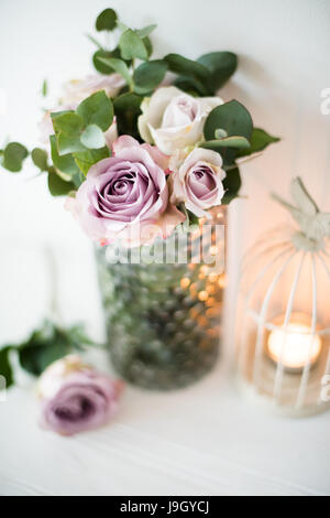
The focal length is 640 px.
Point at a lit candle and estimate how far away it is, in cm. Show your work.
Location: (294, 344)
Edges: (267, 345), (321, 343)
Apparent size = sqrt((321 - 267)^2 + (345 - 343)^2) = 54 px
Real size ≈ 4.4 cm
Depth = focal length * real size / apparent size = 640 * 4.4 / 54 = 52.1 cm
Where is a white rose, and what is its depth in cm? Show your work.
Location: (174, 118)
Edges: (139, 130), (222, 101)
Apparent size = sqrt((222 - 139)^2 + (130 - 101)^2) = 88 px
Real size ≈ 5.8 cm
Depth = focal length * real size / apparent size = 640 * 5.8 / 88 = 42.2 cm
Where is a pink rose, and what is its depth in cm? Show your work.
Location: (127, 196)
Edges: (103, 244), (151, 146)
Apparent size = sqrt((151 - 103)^2 + (244 - 146)^2) = 109 px
Real size ≈ 6.9 cm
Depth = focal length * real size / apparent size = 640 * 6.9 / 109 = 40.5 cm
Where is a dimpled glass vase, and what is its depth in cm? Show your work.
Location: (165, 306)
Edges: (143, 386), (213, 209)
Apparent size = sqrt((213 - 143)^2 + (386 - 209)^2) = 190 px
Real size ≈ 15.0 cm
Depth = focal length * real size / apparent size = 640 * 15.0 / 190 = 50.5 cm
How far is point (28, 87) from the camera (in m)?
0.51
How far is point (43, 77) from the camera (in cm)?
50.1
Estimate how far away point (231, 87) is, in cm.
47.7
